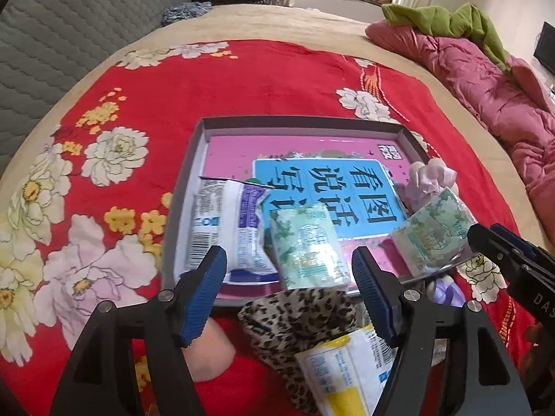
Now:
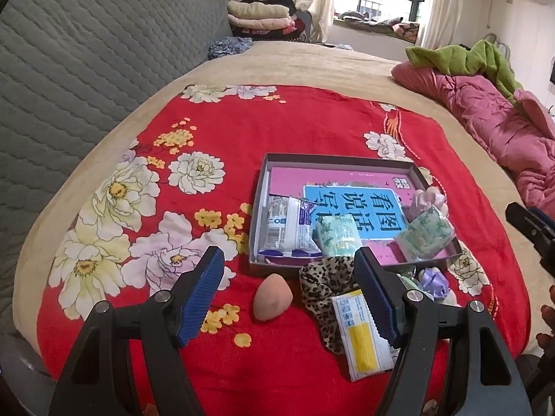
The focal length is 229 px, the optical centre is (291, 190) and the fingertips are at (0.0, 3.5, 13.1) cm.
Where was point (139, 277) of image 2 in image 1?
[49, 311]
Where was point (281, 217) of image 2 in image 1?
[213, 214]
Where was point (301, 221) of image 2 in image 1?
[242, 222]
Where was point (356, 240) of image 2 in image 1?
[333, 247]
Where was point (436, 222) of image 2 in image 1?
[453, 214]
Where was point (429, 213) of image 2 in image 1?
[442, 200]
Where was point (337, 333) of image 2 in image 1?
[309, 396]
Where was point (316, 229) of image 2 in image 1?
[270, 230]
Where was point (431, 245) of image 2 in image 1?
[446, 248]
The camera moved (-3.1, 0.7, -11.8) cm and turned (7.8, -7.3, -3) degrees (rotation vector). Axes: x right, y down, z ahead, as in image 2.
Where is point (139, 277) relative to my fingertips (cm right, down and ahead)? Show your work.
Same point in image 1: (49, 311)
Lens distortion: too large to triangulate
Estimated depth ~ 22.4 cm
Right of the camera ~ -19.0 cm
Down from the camera ~ 10.9 cm
From the fingertips = (right, down, depth) - fingertips = (-19.0, 10.9, 22.4) - (0.0, 3.5, 13.1) = (-19.0, 7.4, 9.3) cm
If I closed now, would that point be between the fingertips? no
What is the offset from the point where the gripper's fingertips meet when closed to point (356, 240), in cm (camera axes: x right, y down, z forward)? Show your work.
Same point in image 1: (333, 247)
Lens distortion: small
Corrected for the turn = (333, 247) rotated by (-7.8, 7.3, 3) degrees = (363, 287)
Disparity in y = 287 - 240 = 47 px
Pixels from centre = 287 - 190 = 97 px
Depth = (focal length * move down - pixels from centre * move ahead) / disparity = (229 * 0.7 - 97 * (-11.8)) / 47 = (160.3 - (-1144.6)) / 47 = 1304.9 / 47 = 27.8 cm
Right of the camera ~ 8.3 cm
Down from the camera ~ 6.4 cm
From the fingertips = (right, down, depth) - fingertips = (8.3, 6.4, 27.8) - (0.0, 3.5, 13.1) = (8.3, 2.9, 14.7) cm
If I closed now, would that point be between the fingertips? no
